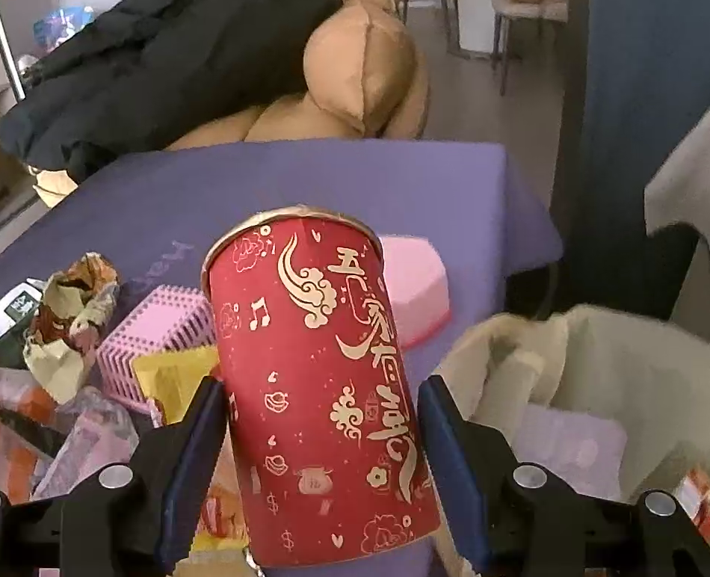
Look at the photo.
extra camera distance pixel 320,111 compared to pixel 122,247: 22.4 cm
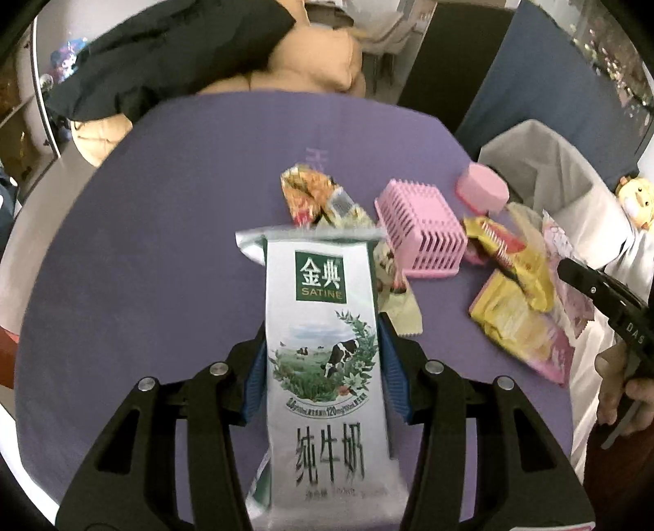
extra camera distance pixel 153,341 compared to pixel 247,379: 5.2 cm
